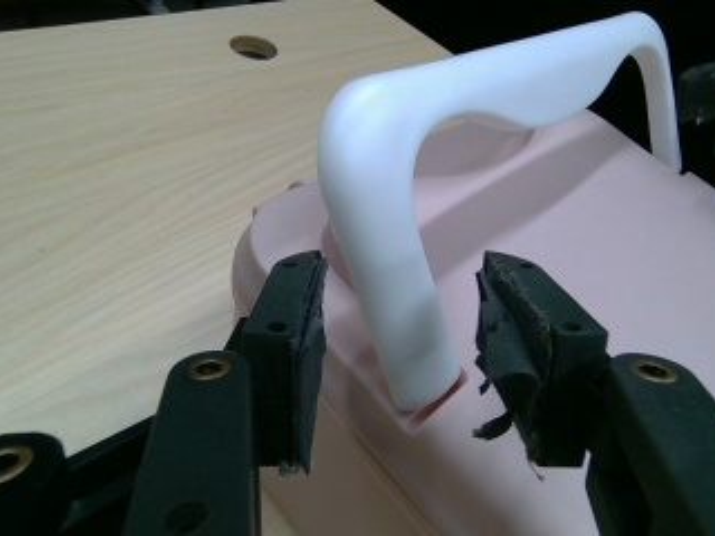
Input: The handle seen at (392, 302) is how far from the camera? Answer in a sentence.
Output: The handle seen at (392, 302) appears at a camera distance of 4 in.
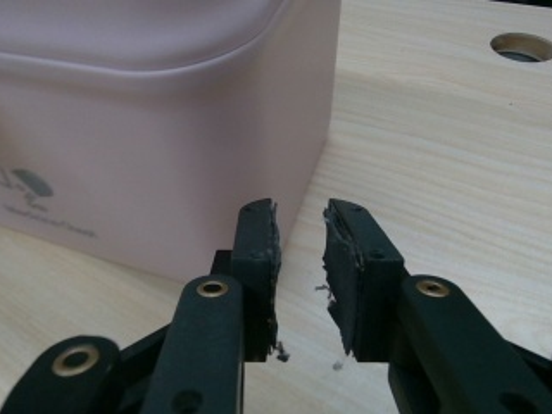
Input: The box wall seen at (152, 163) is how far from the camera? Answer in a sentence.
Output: The box wall seen at (152, 163) appears at a camera distance of 5 in.
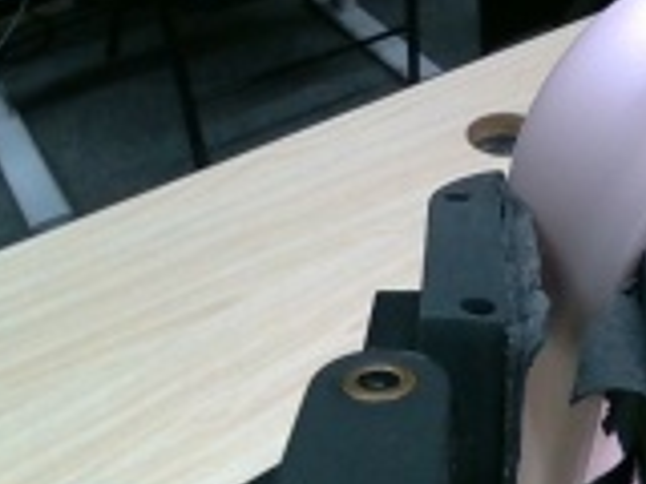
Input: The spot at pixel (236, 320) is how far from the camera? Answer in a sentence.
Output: The spot at pixel (236, 320) appears at a camera distance of 18 in.
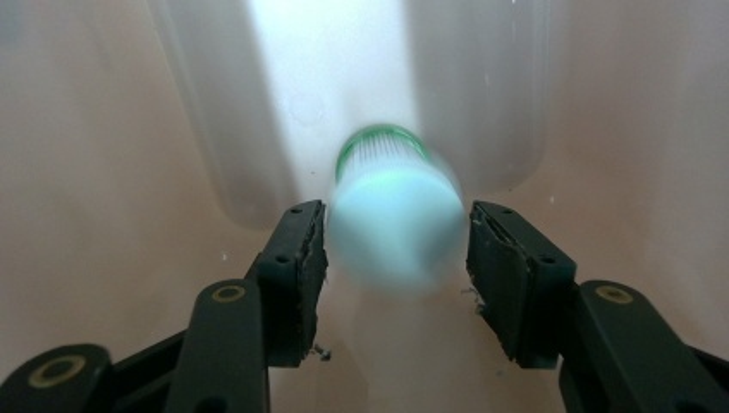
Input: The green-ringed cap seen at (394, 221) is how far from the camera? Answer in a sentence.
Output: The green-ringed cap seen at (394, 221) appears at a camera distance of 4 in.
